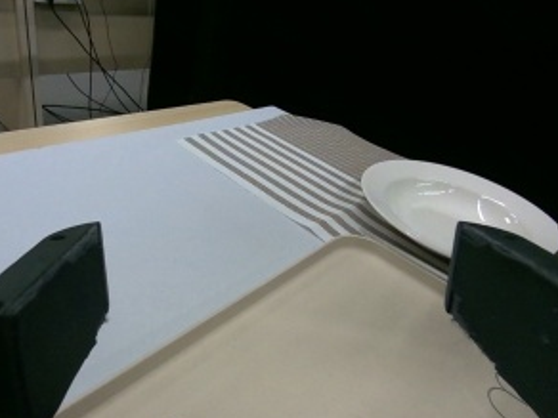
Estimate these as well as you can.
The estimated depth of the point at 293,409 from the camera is 248 millimeters.
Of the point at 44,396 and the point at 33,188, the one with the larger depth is the point at 33,188.
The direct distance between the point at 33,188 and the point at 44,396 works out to 376 millimeters.
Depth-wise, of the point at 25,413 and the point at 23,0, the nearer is the point at 25,413.
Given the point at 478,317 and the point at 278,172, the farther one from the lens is the point at 278,172.
